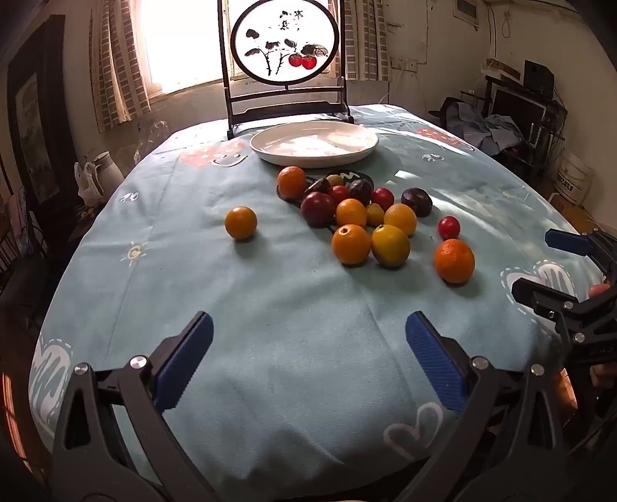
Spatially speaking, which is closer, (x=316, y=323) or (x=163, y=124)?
(x=316, y=323)

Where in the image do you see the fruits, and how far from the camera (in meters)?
(359, 216), 0.253 meters

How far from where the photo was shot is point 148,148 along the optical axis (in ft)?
3.104

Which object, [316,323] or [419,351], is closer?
[419,351]

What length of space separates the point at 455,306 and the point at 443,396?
0.456 feet

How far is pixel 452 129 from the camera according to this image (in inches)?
39.73

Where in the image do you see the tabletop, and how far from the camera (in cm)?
(270, 309), 19.4 cm

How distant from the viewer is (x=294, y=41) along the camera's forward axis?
477mm

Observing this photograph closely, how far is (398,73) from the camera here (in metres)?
1.070

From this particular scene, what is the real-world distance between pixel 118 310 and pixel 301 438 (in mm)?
219

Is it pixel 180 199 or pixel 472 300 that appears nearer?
pixel 472 300

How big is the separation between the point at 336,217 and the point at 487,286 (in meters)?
0.183

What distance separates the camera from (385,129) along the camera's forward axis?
554mm

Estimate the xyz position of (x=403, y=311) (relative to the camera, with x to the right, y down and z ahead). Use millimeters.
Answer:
(80, 56, 184)

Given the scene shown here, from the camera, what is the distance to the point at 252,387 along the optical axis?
0.138 metres

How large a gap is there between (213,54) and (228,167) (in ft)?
3.342

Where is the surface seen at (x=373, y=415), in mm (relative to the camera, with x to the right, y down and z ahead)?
(41, 107, 117)

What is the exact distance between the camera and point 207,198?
13.26 inches

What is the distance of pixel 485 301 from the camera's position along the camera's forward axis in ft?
0.569
